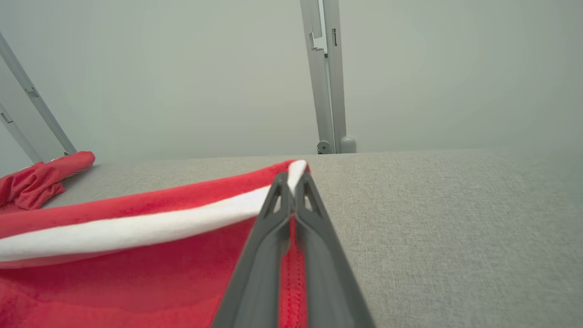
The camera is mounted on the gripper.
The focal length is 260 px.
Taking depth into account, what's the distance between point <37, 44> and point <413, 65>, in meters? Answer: It's about 0.989 meters.
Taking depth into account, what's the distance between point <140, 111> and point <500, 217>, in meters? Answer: It's about 0.809 meters.
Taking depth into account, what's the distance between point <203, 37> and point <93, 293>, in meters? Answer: It's about 0.534 meters.
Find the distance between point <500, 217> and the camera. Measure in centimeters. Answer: Estimated at 22.6 centimeters.
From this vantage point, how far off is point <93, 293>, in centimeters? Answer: 20.0 centimeters or so.
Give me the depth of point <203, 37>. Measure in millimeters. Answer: That's 560 millimeters.
